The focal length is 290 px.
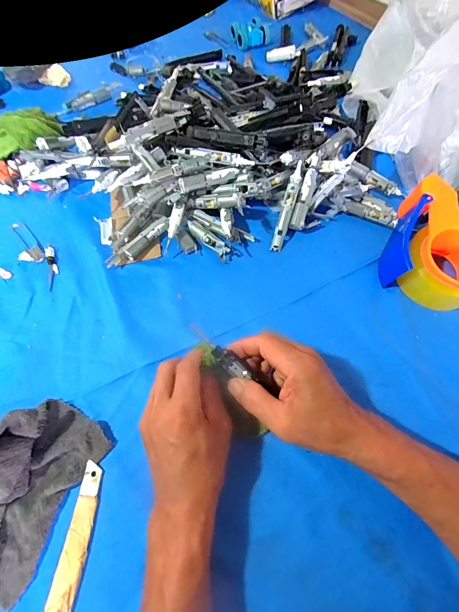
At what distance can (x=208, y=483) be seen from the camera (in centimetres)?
24.5

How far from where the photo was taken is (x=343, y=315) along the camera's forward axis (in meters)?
0.371

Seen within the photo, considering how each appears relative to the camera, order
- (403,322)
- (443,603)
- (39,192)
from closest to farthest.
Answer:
1. (443,603)
2. (403,322)
3. (39,192)

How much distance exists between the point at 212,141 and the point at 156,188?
0.117 m

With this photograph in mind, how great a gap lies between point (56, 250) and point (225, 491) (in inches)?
15.27

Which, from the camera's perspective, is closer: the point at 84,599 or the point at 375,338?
the point at 84,599

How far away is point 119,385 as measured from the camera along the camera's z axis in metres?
0.339

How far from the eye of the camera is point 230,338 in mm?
362

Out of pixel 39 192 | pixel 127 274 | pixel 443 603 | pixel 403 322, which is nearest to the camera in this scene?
pixel 443 603

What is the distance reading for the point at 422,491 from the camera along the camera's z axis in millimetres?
243

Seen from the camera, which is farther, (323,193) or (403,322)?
(323,193)

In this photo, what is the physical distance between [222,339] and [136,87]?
0.586 meters

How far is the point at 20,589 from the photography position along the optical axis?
0.259 metres

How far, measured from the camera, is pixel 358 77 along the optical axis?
1.879 ft

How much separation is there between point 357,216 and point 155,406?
386 mm

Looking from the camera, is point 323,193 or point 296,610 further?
point 323,193

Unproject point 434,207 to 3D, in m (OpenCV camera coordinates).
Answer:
(0.271, -0.130, 0.388)

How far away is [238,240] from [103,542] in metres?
0.374

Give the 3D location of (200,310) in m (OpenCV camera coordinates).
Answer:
(-0.038, 0.006, 0.384)

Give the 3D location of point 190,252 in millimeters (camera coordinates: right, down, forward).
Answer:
(-56, -77, 423)

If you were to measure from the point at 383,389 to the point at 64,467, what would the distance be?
0.349m

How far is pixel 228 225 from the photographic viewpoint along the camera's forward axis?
0.403 metres

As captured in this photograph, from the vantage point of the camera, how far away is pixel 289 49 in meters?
0.629
